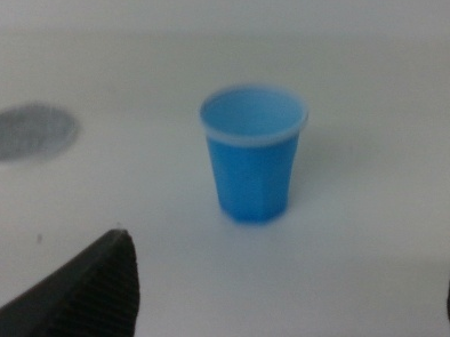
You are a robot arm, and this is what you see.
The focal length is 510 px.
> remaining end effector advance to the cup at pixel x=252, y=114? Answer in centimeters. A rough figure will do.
23 centimeters
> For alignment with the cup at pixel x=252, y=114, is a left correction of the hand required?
Yep
